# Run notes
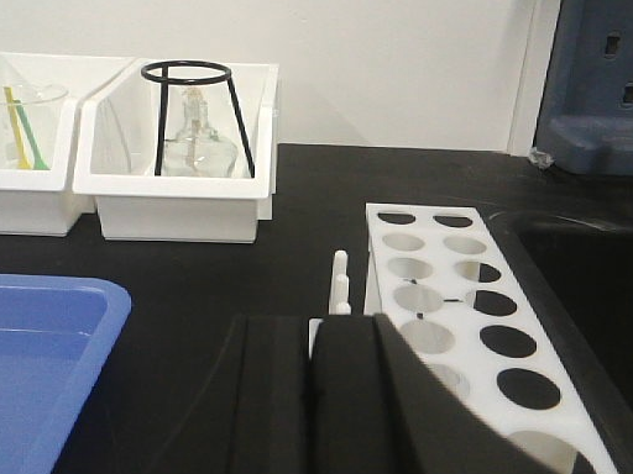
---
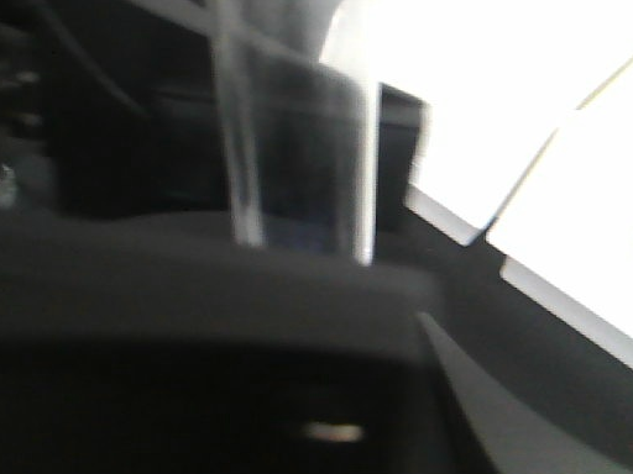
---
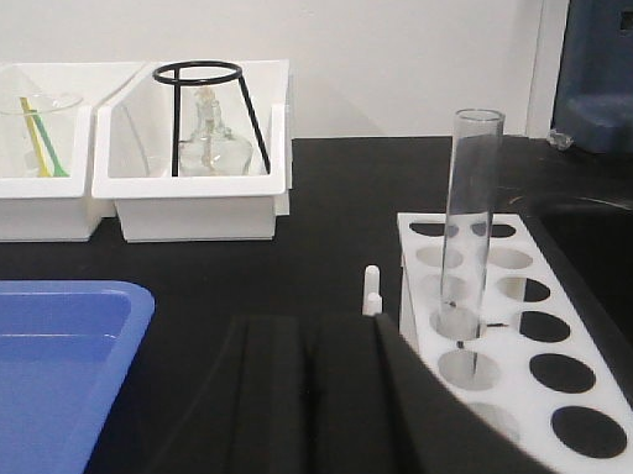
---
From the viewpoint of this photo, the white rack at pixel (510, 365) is 9.5 inches away.
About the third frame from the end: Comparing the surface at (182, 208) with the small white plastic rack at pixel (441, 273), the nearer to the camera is the small white plastic rack at pixel (441, 273).
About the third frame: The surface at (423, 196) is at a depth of 23.8 inches.
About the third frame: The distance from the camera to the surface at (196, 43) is 28.0 inches.
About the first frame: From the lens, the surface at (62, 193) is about 19.2 inches away.
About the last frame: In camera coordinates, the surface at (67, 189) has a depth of 19.0 inches.
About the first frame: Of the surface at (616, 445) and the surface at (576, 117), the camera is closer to the surface at (616, 445).
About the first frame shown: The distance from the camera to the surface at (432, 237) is 13.6 inches.
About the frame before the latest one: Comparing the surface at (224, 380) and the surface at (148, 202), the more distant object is the surface at (148, 202).
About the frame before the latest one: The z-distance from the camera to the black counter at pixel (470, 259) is 17.3 inches.
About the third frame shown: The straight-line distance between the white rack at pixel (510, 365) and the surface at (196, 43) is 23.1 inches.
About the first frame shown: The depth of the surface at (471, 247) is 13.3 inches.
